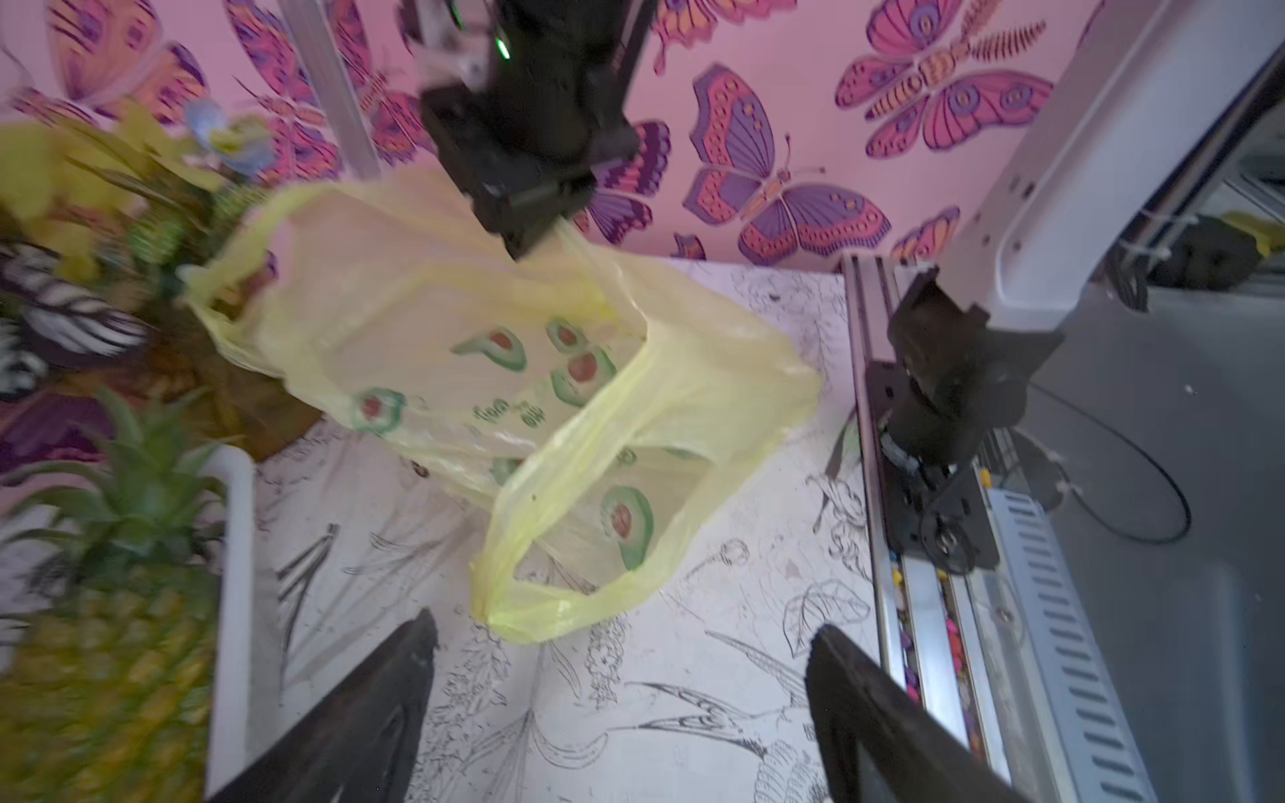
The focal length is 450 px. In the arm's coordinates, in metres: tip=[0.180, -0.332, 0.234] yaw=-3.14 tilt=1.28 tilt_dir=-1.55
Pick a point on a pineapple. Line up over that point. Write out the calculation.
Pineapple: at (104, 684)
Where the gripper would land: (650, 801)
Error right in the image ≈ -0.244 m
Error up in the image ≈ 0.027 m
Image right, in the arm's axes = (cos(yaw), sin(yaw)) = (cos(-3.14), sin(-3.14)) = (-1.000, -0.002)
Image up, in the arm's axes = (-sin(yaw), cos(yaw)) = (0.002, -1.000)
Move = error right × image right + error up × image up = -0.244 × (-1.000, -0.002) + 0.027 × (0.002, -1.000) = (0.244, -0.027) m
Goal = tip + move = (0.180, -0.332) + (0.244, -0.027) = (0.424, -0.359) m
Distance to move = √(0.244² + (-0.027)²) = 0.245 m
Lined up before the move (within 0.02 m)? 0.245 ≥ 0.02, so no
